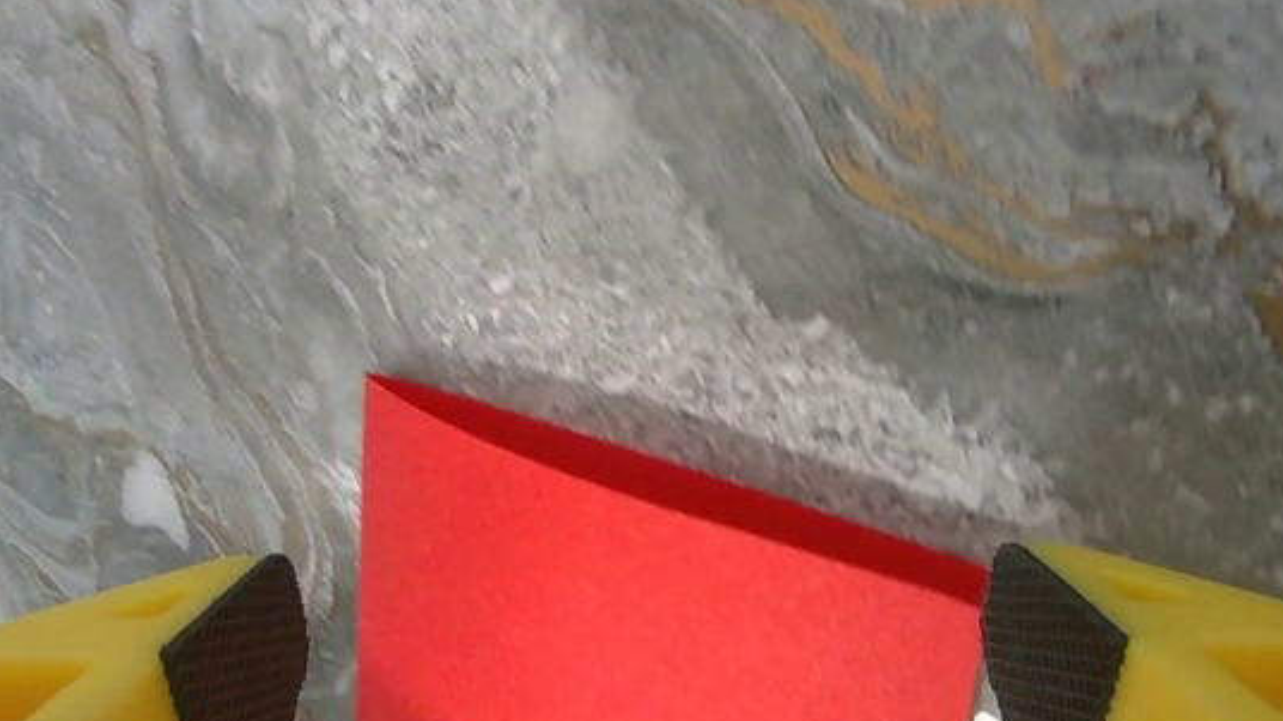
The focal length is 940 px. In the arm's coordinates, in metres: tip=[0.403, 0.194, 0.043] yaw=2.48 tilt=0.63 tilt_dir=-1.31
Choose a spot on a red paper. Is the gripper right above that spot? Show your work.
Red paper: at (606, 628)
Going straight down, the gripper lands at: (740, 517)
Gap right in the image: about -0.019 m
Gap up in the image: about -0.019 m
Image right, in the arm's axes = (cos(yaw), sin(yaw)) = (cos(2.48), sin(2.48)) = (-0.789, 0.614)
Image up, in the arm's axes = (-sin(yaw), cos(yaw)) = (-0.614, -0.789)
Move = gap right * image right + gap up * image up = -0.019 * (-0.789, 0.614) + (-0.019) * (-0.614, -0.789) = (0.027, 0.003) m
Goal = tip + move = (0.403, 0.194) + (0.027, 0.003) = (0.430, 0.197) m
Distance to move = sqrt(0.027^2 + 0.003^2) = 0.027 m
Lined up (within 0.02 m)? 0.027 >= 0.02, so no
